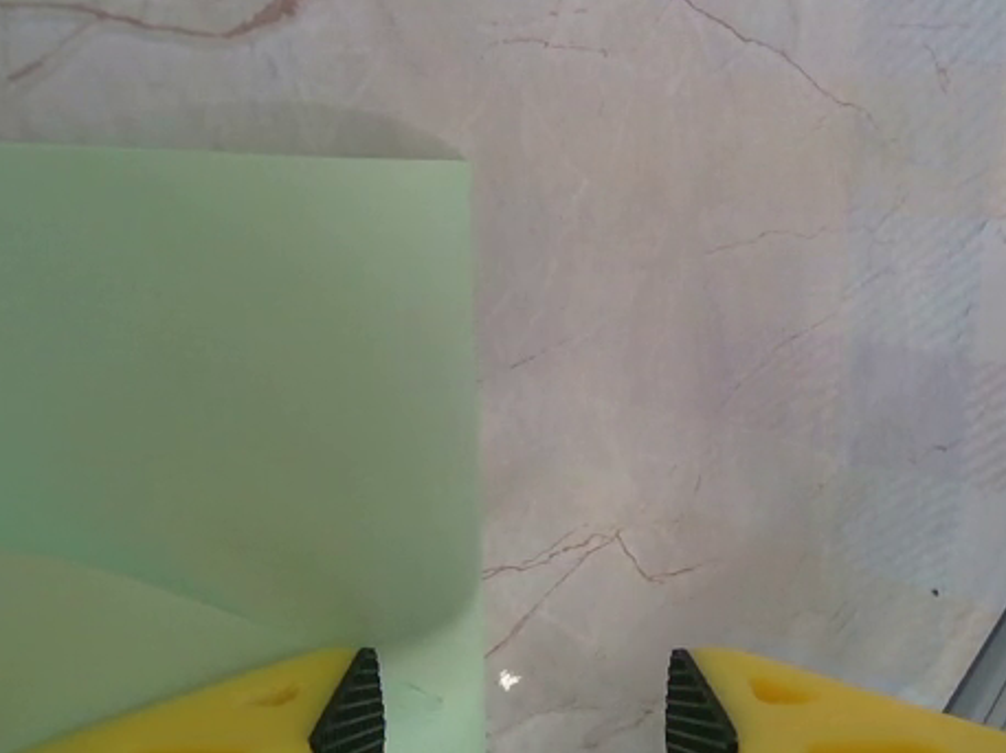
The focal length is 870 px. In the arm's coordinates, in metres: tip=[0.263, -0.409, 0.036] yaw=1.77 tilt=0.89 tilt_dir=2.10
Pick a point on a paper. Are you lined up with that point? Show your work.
Paper: pixel (172, 372)
Going straight down, the gripper lands at: (411, 639)
Offset right in the image ~ -0.027 m
Offset up in the image ~ 0.037 m
Image right, in the arm's axes = (cos(yaw), sin(yaw)) = (cos(1.77), sin(1.77)) = (-0.198, 0.980)
Image up, in the arm's axes = (-sin(yaw), cos(yaw)) = (-0.980, -0.198)
Move = offset right * image right + offset up * image up = -0.027 * (-0.198, 0.980) + 0.037 * (-0.980, -0.198) = (-0.031, -0.034) m
Target = tip + move = (0.263, -0.409) + (-0.031, -0.034) = (0.232, -0.443) m
Length of the move = sqrt((-0.031)**2 + (-0.034)**2) = 0.046 m
Lined up (within 0.02 m)? 0.046 >= 0.02, so no
